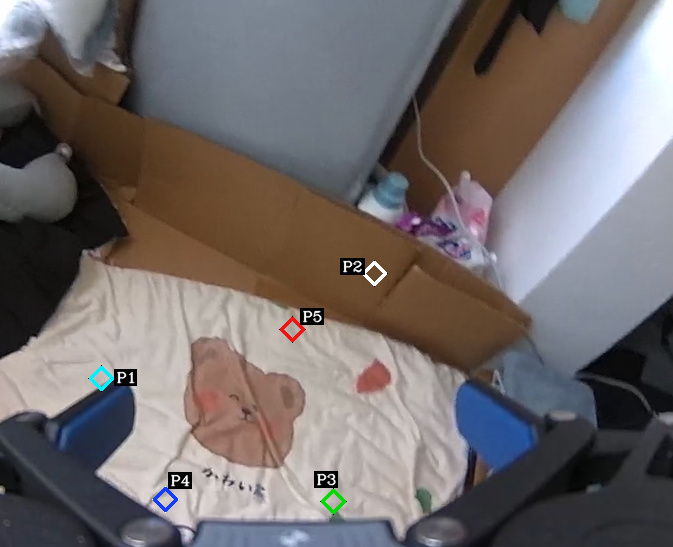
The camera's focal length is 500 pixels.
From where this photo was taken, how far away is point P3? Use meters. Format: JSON {"result_m": 0.697}
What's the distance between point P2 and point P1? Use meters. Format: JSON {"result_m": 0.479}
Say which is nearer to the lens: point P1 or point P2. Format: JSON {"result": "point P1"}
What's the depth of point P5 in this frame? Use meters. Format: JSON {"result_m": 0.863}
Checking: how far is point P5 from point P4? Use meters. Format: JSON {"result_m": 0.367}
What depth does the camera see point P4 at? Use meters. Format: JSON {"result_m": 0.604}
